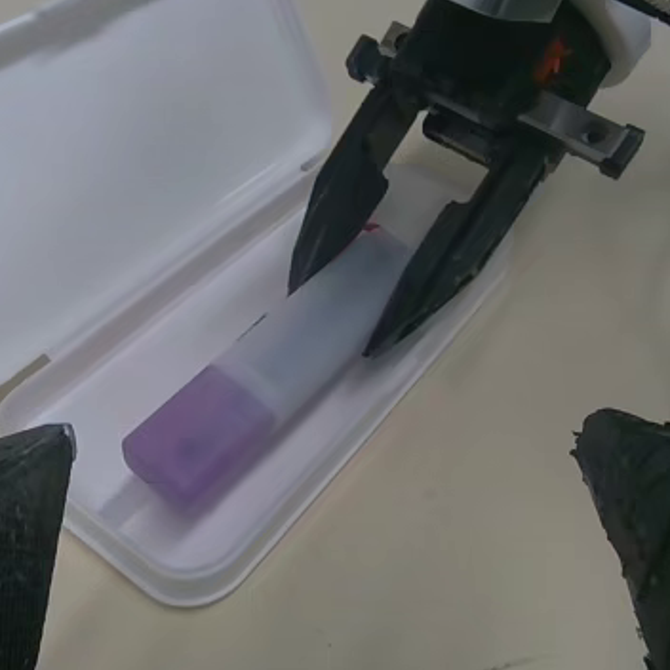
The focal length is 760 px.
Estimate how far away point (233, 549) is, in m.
0.206
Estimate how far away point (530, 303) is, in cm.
27.4
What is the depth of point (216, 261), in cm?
27.7
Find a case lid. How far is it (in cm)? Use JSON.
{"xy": [14, 185], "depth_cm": 22.3}
